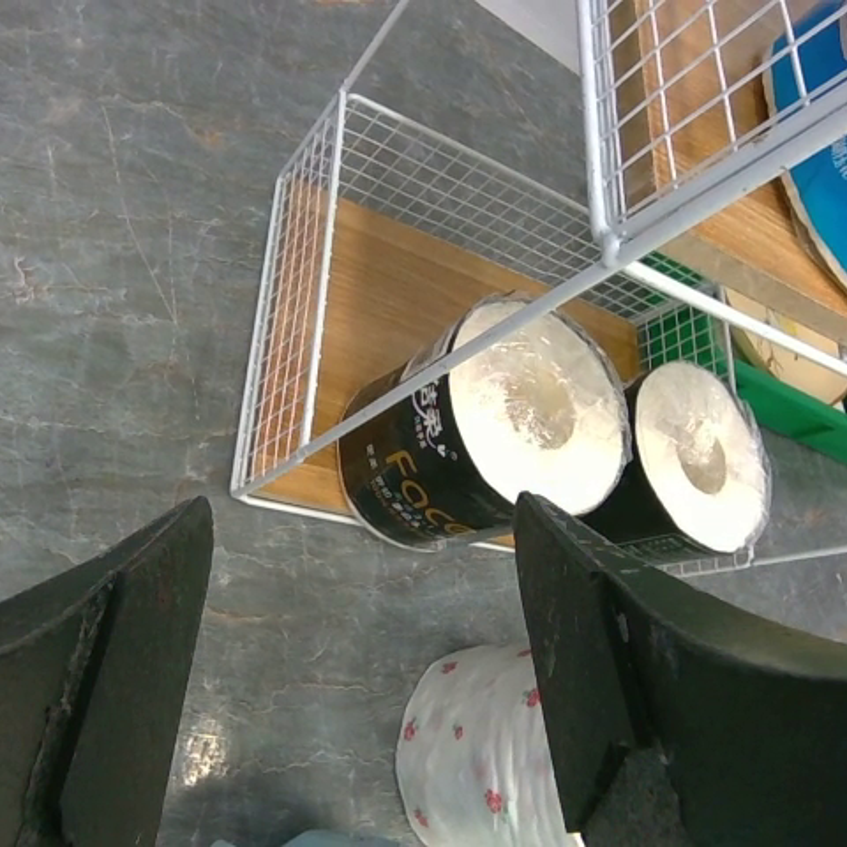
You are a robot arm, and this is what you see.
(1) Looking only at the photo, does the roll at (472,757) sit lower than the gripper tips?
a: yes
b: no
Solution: a
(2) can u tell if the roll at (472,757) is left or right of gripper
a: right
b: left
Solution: a
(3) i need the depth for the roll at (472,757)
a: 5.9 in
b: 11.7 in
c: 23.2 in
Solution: b
